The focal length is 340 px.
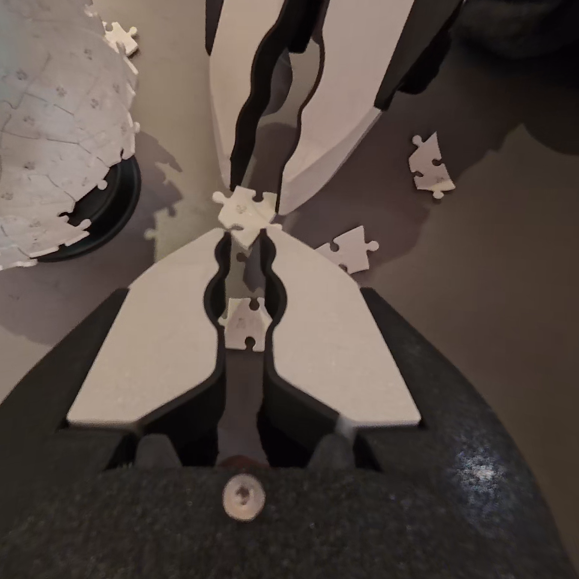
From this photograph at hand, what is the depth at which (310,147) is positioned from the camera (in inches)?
5.07

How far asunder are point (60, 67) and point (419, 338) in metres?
0.142

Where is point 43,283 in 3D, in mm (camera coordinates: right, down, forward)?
(-133, -4, 171)

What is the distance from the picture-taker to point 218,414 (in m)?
0.078

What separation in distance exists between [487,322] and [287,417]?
16.7 cm

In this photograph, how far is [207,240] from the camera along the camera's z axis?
11.2 cm

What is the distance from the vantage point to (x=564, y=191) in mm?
233

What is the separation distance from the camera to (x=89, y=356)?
0.236 ft

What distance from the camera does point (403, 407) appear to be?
0.231 ft

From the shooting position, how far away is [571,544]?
183mm

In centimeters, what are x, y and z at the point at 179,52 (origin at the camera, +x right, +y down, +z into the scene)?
(-7.8, -16.7, 22.0)

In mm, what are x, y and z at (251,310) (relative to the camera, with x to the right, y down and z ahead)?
(-22, 10, 184)

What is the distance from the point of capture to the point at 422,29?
0.343 feet

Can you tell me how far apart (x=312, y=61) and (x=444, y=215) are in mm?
140

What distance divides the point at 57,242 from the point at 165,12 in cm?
20.0

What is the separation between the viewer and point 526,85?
0.253 meters
